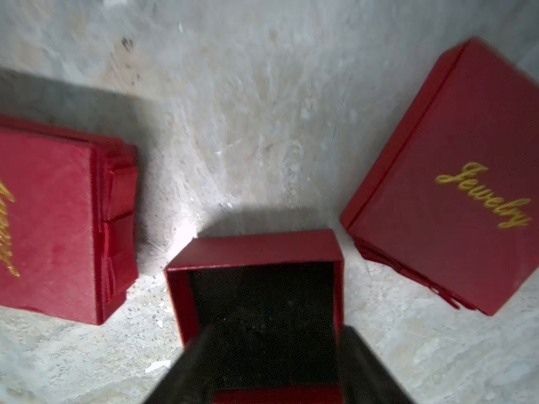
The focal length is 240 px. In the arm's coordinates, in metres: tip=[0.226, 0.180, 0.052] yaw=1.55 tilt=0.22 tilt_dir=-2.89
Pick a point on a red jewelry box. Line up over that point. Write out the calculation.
Red jewelry box: pixel (480, 185)
Going straight down, the gripper lands at: (278, 276)
Offset right in the picture ≈ 0.087 m
Offset up in the picture ≈ 0.057 m
Picture right, in the arm's axes = (cos(yaw), sin(yaw)) = (cos(1.55), sin(1.55)) = (0.021, 1.000)
Picture up, in the arm's axes = (-sin(yaw), cos(yaw)) = (-1.000, 0.021)
Move = offset right × picture right + offset up × picture up = 0.087 × (0.021, 1.000) + 0.057 × (-1.000, 0.021) = (-0.055, 0.088) m
Goal = tip + move = (0.226, 0.180) + (-0.055, 0.088) = (0.171, 0.268) m
Distance to move = √((-0.055)² + 0.088²) = 0.104 m
Already lined up (within 0.02 m)? 0.104 ≥ 0.02, so no
